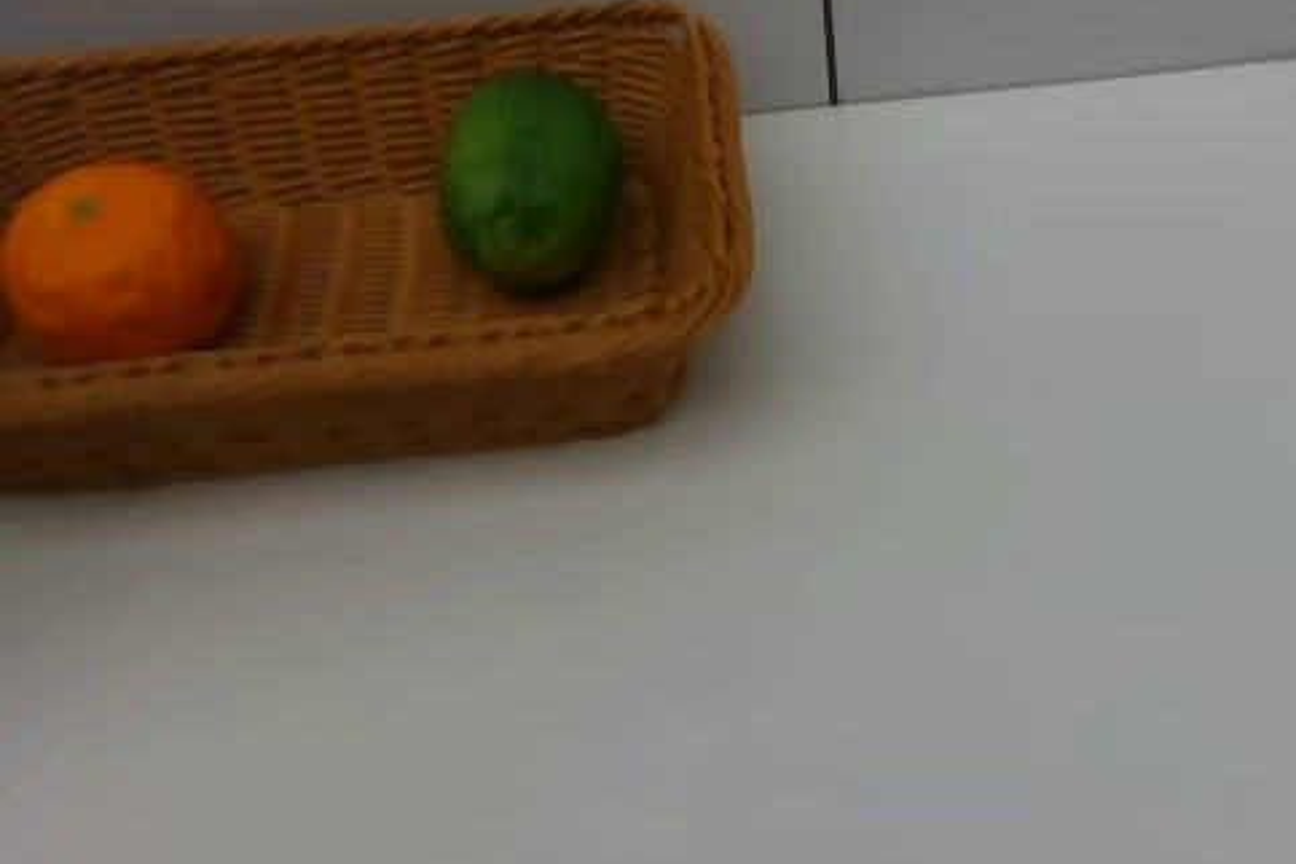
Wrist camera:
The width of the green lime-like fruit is 55 millimetres.
